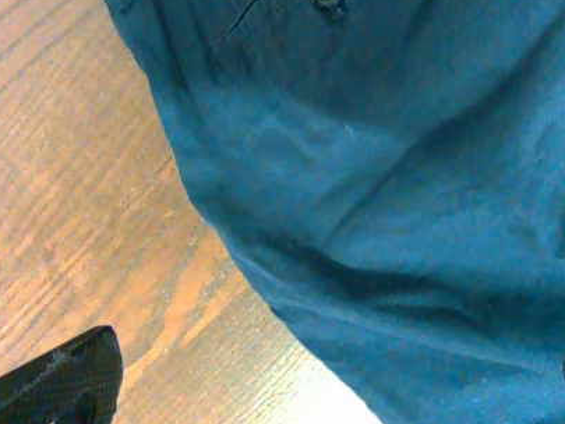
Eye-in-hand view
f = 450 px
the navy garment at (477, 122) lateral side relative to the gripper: right
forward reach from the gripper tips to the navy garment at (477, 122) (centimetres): 10.6
